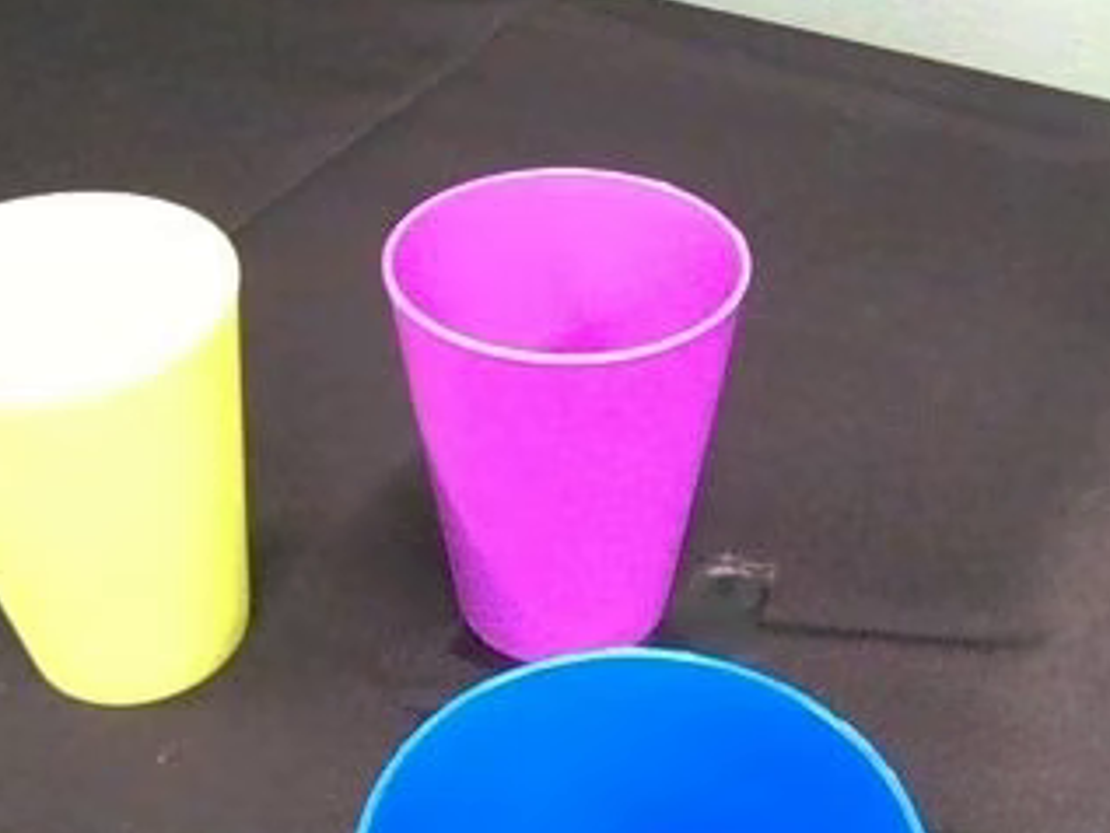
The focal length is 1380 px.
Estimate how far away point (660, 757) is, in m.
0.177
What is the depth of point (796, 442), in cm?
33.4
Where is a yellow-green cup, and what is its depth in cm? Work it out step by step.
Position in the image: (47, 341)
Edge pixels: (36, 198), (54, 684)
Size in the image = sqrt((54 - 36)**2 + (684 - 198)**2) = 486 px
True size ~ 9.2 cm
Depth = focal length * true size / size in the image = 1380 * 9.2 / 486 = 26.1 cm
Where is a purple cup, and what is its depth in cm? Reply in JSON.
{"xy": [569, 299], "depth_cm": 27.8}
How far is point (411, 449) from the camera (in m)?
0.332
